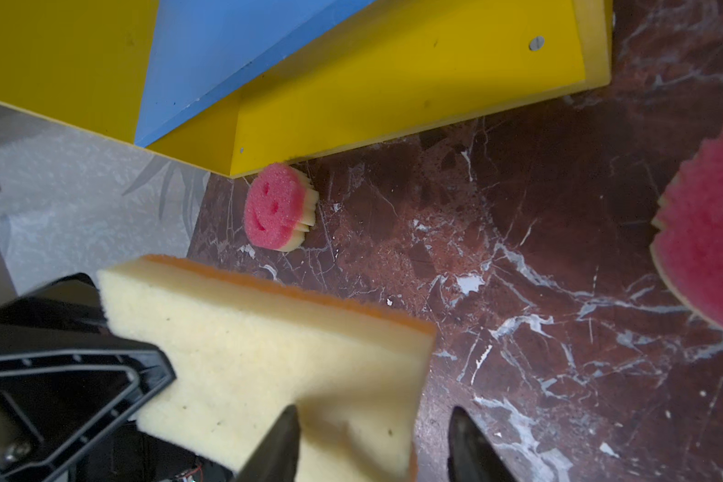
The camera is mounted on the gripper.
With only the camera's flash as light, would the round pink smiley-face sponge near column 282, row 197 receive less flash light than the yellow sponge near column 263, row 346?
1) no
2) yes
2
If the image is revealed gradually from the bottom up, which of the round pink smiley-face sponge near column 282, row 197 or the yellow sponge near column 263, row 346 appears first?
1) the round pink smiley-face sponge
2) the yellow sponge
2
